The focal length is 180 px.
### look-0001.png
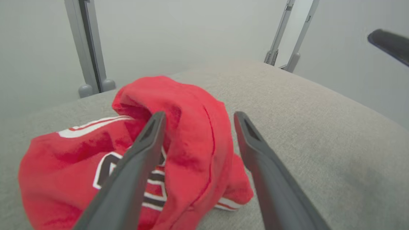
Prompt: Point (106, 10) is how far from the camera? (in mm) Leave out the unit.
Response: 459

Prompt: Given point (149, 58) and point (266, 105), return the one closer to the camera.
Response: point (266, 105)

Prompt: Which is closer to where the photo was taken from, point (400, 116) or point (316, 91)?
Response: point (316, 91)

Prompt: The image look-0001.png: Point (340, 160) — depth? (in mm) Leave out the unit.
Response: 243

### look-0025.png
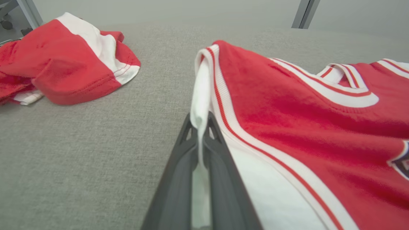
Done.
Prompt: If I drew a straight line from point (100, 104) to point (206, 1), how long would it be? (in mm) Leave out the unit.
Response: 554

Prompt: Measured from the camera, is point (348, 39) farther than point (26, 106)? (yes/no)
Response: yes

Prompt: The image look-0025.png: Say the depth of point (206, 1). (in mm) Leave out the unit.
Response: 580

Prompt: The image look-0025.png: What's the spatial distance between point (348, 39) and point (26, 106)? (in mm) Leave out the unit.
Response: 505

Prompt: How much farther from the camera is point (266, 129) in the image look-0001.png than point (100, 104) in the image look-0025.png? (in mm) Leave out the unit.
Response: 72

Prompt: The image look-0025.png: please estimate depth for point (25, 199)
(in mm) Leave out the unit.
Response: 134

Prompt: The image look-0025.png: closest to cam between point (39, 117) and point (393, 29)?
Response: point (39, 117)

